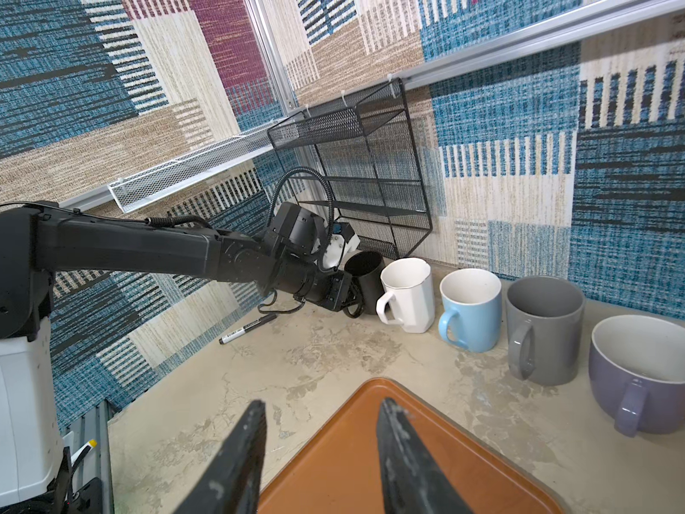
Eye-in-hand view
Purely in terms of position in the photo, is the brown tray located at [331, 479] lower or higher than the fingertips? Lower.
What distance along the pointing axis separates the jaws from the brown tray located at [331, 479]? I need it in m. 0.151 m.
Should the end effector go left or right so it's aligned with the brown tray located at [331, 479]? Right.
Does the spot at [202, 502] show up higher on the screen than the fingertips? No.
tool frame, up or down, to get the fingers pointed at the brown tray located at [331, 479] Down.
